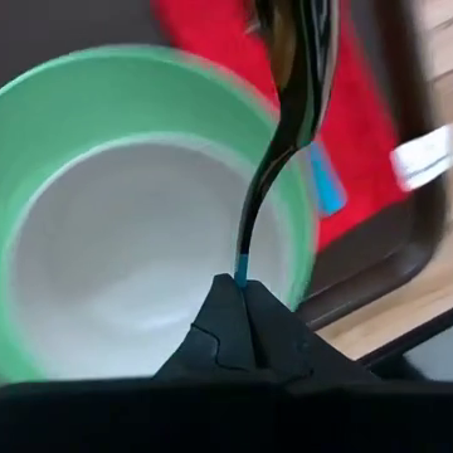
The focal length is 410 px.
How long would the little white tag at (424,157) be if I held it up to a ruler?

5.2 centimetres

Judging by the image, how wide do you think the little white tag at (424,157) is?

3.5 centimetres

